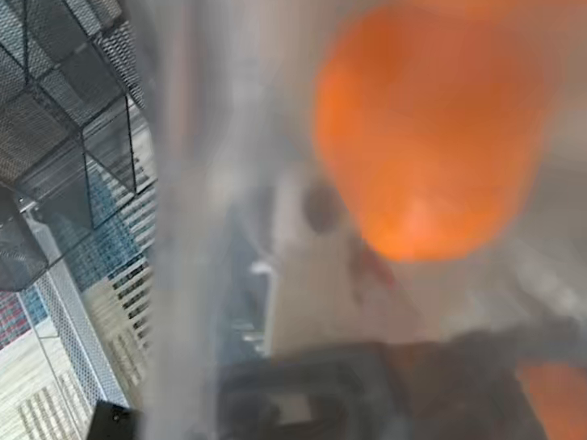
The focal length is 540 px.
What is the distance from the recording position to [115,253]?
30.17 inches

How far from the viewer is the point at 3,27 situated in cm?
43.8

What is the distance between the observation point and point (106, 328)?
2.468 ft

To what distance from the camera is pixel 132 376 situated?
0.745 meters

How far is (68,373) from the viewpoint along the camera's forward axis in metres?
0.741

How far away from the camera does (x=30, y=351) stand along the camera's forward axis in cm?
74.5
